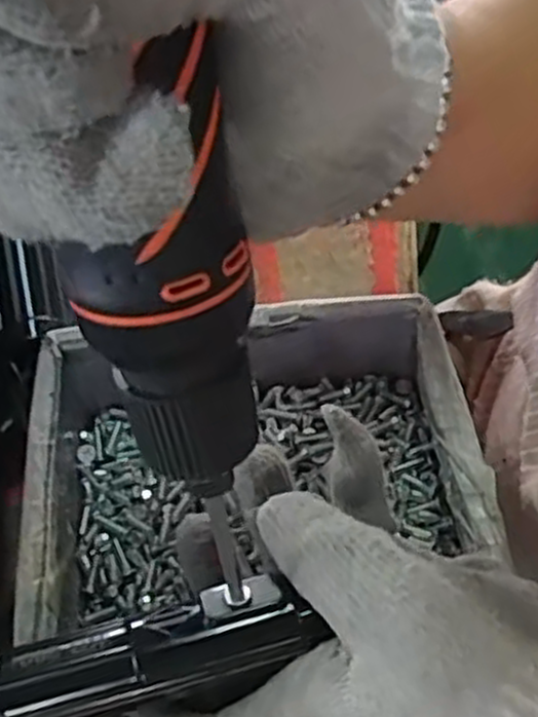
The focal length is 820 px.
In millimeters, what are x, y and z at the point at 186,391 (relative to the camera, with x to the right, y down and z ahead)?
(-18, 8, 183)

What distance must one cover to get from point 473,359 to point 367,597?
285mm

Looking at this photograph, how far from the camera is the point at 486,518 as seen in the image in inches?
12.24

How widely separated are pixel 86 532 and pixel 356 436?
0.135 m

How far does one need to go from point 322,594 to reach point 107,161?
15.0cm

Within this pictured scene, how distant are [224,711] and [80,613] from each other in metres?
0.102

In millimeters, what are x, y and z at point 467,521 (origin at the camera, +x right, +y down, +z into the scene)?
(77, 64, 311)

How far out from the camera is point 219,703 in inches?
9.88

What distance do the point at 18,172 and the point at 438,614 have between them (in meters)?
0.157

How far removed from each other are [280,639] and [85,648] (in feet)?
0.198

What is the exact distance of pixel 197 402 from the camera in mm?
185

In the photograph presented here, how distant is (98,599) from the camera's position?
1.075ft

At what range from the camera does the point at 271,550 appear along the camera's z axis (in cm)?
25.5

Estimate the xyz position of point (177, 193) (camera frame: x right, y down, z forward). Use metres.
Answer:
(-0.014, -0.025, 0.135)

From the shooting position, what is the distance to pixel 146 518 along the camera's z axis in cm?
34.6

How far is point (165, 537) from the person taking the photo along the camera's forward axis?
0.340 m

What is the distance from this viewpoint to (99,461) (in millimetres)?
363

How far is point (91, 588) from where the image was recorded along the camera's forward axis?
33.1cm
